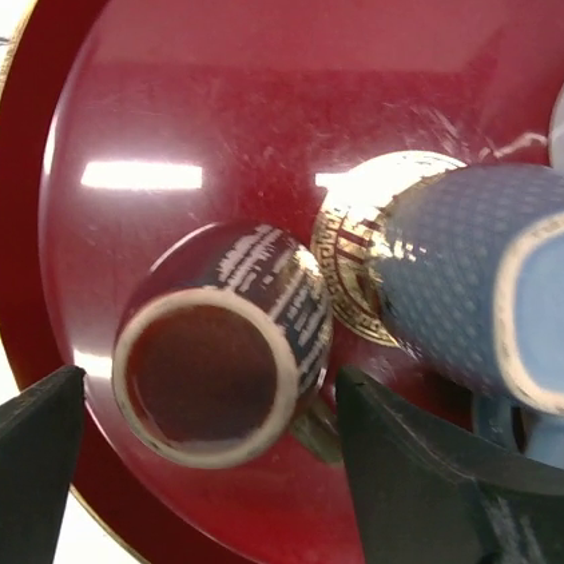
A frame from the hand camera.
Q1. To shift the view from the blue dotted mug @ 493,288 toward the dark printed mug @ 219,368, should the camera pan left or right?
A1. left

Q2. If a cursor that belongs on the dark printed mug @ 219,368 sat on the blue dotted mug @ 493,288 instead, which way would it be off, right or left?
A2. right

